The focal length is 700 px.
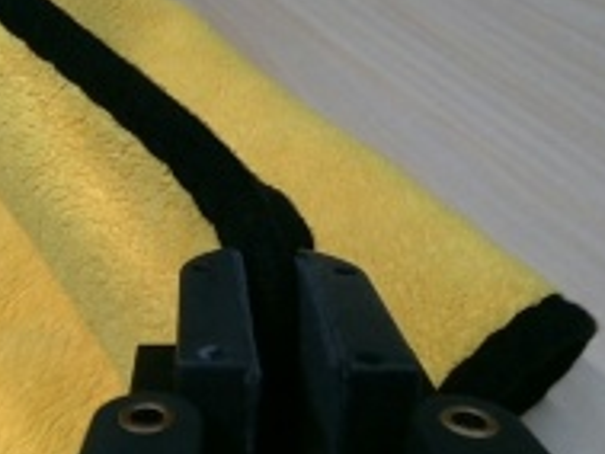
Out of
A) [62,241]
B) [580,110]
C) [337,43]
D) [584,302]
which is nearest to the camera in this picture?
[62,241]

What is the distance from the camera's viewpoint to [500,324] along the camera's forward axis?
0.458 feet

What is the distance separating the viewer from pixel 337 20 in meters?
0.259

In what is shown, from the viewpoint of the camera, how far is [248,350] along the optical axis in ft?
0.243

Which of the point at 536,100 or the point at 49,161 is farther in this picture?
the point at 536,100

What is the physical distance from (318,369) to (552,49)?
19.7 centimetres

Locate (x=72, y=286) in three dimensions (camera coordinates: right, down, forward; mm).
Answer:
(-53, 14, 154)

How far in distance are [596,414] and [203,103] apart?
138 millimetres

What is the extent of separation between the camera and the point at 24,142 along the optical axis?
153 millimetres

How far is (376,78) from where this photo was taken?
0.239 meters

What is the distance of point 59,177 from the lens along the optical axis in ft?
0.490

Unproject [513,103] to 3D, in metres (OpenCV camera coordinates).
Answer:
(0.064, -0.038, 0.230)

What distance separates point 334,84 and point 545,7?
3.23 inches

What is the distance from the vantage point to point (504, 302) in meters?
0.145

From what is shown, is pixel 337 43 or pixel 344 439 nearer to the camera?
pixel 344 439

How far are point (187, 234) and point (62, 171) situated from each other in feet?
0.128

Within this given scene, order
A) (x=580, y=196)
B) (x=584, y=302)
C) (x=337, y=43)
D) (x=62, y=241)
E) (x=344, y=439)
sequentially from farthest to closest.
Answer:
(x=337, y=43) → (x=580, y=196) → (x=584, y=302) → (x=62, y=241) → (x=344, y=439)

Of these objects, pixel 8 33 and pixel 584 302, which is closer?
pixel 8 33

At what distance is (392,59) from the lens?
0.245 m

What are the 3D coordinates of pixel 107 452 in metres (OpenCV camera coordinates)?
(-0.018, 0.021, 0.061)

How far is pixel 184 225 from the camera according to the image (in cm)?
13.1

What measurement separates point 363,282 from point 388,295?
0.070 m

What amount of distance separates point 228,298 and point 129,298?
0.054 m
